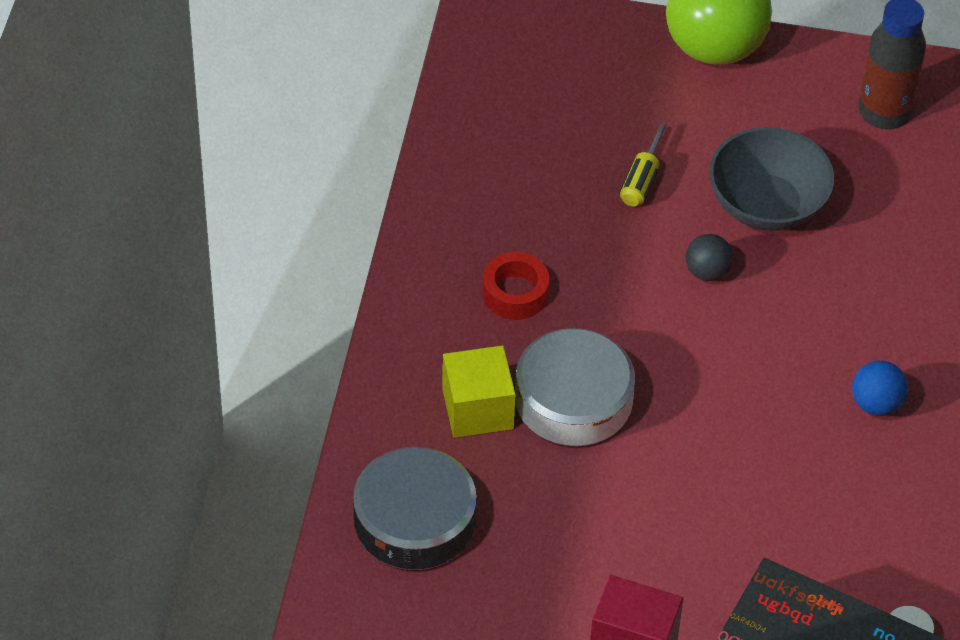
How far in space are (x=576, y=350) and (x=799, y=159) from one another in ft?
0.866

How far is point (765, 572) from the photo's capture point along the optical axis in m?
2.022

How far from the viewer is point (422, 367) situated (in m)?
2.191

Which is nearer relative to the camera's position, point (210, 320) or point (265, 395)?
point (210, 320)

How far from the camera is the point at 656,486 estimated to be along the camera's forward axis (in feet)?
6.995

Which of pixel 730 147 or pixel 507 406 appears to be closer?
pixel 507 406

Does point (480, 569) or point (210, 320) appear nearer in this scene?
point (480, 569)

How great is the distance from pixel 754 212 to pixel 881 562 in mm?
318

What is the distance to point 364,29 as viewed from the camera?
3.365 metres

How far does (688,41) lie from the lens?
7.673 feet

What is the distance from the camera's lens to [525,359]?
7.067 ft

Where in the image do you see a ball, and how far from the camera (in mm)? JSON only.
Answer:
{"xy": [880, 388], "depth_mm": 2144}

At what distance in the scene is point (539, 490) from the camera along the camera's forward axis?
2128mm

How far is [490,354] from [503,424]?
5.1 centimetres

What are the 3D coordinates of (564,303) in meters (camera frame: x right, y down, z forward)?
(0.062, -0.012, 2.230)

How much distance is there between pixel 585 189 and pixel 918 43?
274mm

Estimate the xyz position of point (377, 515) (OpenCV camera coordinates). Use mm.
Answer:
(-70, 134, 2070)

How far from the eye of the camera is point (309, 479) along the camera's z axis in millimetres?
2996
